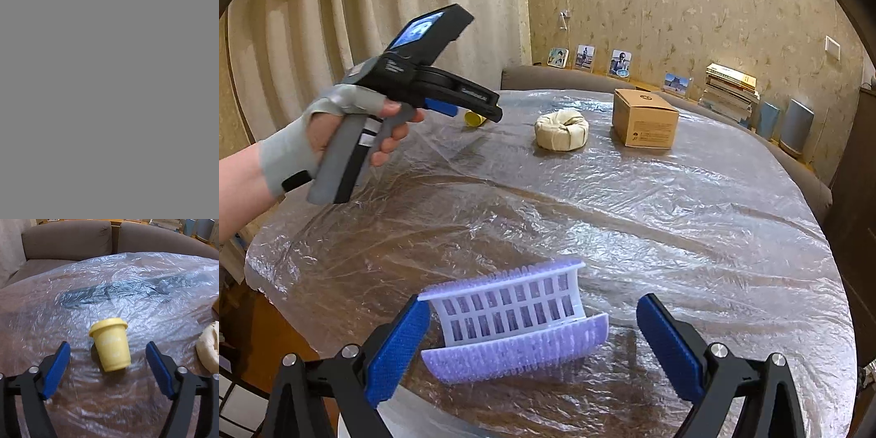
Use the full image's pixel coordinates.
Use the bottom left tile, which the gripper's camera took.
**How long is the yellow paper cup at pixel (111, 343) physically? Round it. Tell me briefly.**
Around 4 cm, longest side.

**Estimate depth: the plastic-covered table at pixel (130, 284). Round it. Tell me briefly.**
Approximately 18 cm.

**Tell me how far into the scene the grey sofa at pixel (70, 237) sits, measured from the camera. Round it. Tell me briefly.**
About 91 cm.

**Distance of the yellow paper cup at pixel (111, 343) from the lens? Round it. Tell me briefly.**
It's about 10 cm away.

